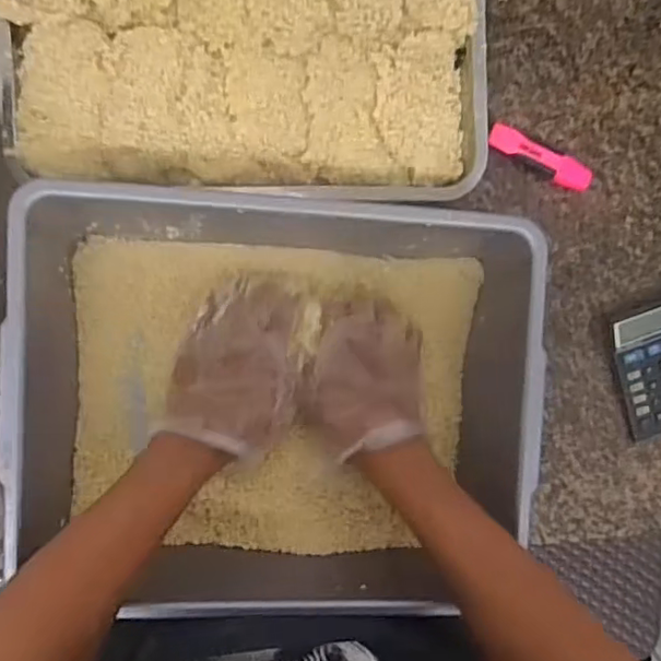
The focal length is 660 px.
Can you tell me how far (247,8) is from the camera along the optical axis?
0.54m

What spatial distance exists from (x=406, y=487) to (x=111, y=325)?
288 millimetres

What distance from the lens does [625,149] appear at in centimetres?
65.1

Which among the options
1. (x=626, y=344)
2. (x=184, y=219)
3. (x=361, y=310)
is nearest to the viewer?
(x=184, y=219)

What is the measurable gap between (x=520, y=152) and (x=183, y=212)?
0.32 meters

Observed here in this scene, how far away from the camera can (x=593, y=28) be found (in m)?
0.65

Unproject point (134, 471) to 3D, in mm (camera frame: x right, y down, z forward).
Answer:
(-138, 101, 464)

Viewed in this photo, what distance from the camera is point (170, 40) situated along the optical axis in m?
0.55

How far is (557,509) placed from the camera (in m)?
0.64

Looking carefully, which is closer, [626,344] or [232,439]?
[232,439]

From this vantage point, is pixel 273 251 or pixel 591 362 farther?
pixel 591 362

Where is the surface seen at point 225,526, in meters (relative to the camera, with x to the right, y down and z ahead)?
(-0.092, 0.172, 0.567)

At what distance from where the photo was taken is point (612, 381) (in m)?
0.64

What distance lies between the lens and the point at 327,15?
1.809 feet

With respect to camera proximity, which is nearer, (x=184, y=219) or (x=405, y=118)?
(x=184, y=219)

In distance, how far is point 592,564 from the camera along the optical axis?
937 mm

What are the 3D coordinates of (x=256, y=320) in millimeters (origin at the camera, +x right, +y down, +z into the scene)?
(-60, -6, 539)

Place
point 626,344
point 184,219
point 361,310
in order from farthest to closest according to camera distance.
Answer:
point 626,344, point 361,310, point 184,219

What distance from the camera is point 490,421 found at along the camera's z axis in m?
0.59

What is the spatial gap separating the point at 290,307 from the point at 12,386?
21.4 centimetres

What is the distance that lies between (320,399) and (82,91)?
302 millimetres

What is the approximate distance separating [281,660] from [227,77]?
432 mm

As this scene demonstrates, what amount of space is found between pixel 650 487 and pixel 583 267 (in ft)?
0.76
